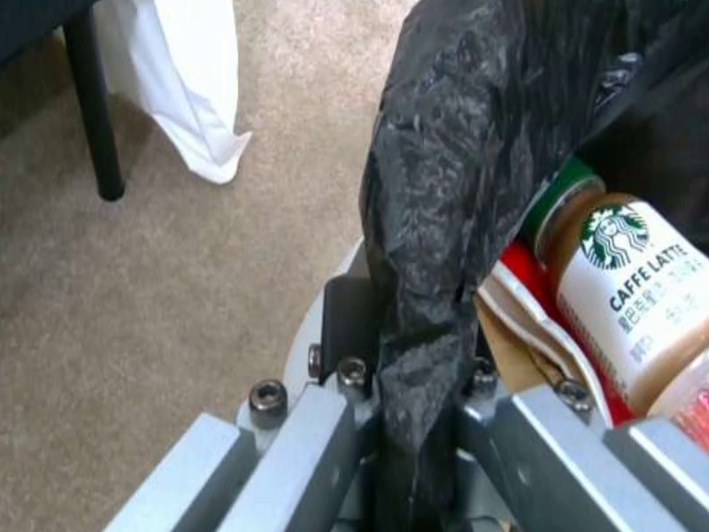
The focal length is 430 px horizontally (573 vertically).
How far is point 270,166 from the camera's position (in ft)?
1.726

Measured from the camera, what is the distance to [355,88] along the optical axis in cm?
62.6

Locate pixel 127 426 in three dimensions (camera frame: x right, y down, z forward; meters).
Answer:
(-0.199, 0.105, 0.374)

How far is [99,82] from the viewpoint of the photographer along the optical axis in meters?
0.368

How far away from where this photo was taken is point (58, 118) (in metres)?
0.467

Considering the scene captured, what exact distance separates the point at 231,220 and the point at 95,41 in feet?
0.603

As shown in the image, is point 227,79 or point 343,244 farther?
point 343,244

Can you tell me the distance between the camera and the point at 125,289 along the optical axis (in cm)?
41.8

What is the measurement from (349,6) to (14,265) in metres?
0.535

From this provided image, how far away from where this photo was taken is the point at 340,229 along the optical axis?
20.43 inches

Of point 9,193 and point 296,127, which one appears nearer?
point 9,193

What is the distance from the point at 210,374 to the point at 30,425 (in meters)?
0.146

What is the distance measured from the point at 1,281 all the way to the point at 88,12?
207 millimetres

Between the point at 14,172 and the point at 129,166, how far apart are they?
0.347ft

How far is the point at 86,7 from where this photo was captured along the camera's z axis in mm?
301

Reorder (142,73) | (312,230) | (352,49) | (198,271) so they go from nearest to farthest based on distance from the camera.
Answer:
(142,73)
(198,271)
(312,230)
(352,49)

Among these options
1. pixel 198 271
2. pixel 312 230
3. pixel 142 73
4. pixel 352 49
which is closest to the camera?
pixel 142 73

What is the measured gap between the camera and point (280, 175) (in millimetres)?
525

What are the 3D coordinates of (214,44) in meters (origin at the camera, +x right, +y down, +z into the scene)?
(-0.124, -0.147, 0.381)

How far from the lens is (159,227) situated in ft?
1.490

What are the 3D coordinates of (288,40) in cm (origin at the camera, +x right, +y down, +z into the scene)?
(-9.5, -24.6, 62.7)

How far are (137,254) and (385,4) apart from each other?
51.7 centimetres

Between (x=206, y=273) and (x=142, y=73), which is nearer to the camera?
(x=142, y=73)
